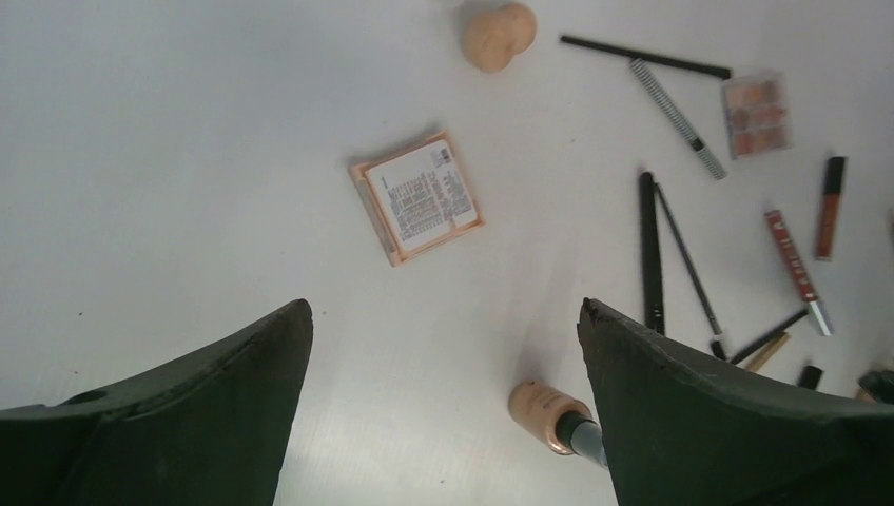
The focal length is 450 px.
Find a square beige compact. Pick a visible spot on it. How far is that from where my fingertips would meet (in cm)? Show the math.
Where the fingertips would meet: pixel (444, 308), depth ≈ 14.9 cm
Square beige compact: pixel (755, 105), depth ≈ 40.6 cm
Forward = object depth - fingertip depth = 40.6 - 14.9 = 25.7 cm
Right of the fingertips ≈ 27.8 cm
Down from the fingertips ≈ -15.2 cm
Straight-line distance = √(forward² + right² + down²) = √(25.7² + 27.8² + (-15.2)²) = 40.8 cm
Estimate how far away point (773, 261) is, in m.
0.421
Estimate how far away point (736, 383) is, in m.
0.078
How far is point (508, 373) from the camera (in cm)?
33.2
